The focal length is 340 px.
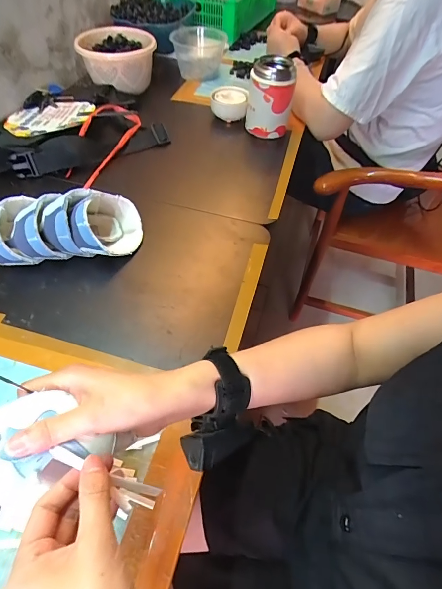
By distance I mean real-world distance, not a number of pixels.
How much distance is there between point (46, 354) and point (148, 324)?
0.422 ft

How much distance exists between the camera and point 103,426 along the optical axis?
0.250 metres

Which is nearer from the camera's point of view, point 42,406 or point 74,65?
point 42,406

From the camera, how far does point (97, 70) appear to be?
2.527ft

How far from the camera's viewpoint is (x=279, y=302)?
1.458 m

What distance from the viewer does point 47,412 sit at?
25.5cm

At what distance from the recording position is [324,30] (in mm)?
1254

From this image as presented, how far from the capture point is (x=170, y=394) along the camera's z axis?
0.268 meters

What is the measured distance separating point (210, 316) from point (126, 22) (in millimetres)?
915

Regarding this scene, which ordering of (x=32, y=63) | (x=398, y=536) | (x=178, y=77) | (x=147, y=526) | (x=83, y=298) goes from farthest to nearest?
(x=178, y=77), (x=32, y=63), (x=83, y=298), (x=147, y=526), (x=398, y=536)

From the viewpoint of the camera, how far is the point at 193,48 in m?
0.894

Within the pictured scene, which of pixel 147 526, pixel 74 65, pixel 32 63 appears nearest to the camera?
pixel 147 526

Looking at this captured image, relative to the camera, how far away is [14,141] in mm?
637

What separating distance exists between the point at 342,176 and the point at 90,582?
87.1 cm

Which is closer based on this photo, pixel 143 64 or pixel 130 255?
pixel 130 255

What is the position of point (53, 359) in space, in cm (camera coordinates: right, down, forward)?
(-20.6, 8.0, 41.8)

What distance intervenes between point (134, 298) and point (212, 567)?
0.386 m

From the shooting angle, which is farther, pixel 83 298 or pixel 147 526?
pixel 83 298

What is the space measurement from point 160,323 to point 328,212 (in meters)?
0.791

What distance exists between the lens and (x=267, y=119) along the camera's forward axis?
0.748 metres

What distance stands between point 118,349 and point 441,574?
1.195 ft

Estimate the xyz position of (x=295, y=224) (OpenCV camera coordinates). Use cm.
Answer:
(38.8, -36.7, 177.8)

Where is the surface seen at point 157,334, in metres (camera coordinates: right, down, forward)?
(-0.083, 0.053, 0.446)
